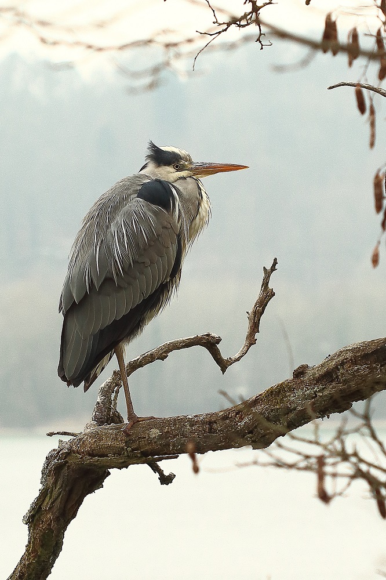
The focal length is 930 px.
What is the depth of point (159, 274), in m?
1.903
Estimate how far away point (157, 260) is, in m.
1.906
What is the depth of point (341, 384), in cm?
147.7
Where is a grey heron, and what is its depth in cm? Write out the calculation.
Pixel: (130, 262)
Edge pixels: (69, 383), (183, 151)
Size in the image = √((183 - 69)² + (383 - 151)²) = 258 px
True size ≈ 53.0 cm
Depth = focal length × true size / size in the image = 930 × 53.0 / 258 = 191.0 cm
